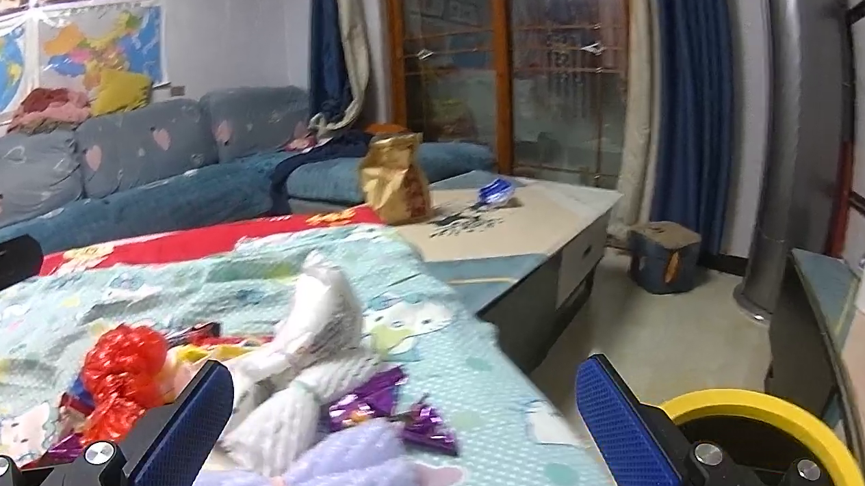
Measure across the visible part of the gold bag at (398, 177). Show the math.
Physical size ≈ 18.0 cm
Endpoints: (360, 184), (423, 174)
Apparent size = √((423 - 360)² + (184 - 174)²) = 64 px
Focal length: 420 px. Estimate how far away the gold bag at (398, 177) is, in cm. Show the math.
Distance = focal length · physical size / apparent size = 420 · 18.0 / 64 = 118.1 cm
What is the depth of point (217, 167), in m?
2.314
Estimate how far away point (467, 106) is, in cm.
262.2
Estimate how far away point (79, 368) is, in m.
0.297
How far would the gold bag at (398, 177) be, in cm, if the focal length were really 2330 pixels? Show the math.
Distance = focal length · physical size / apparent size = 2330 · 18.0 / 64 = 655.3 cm
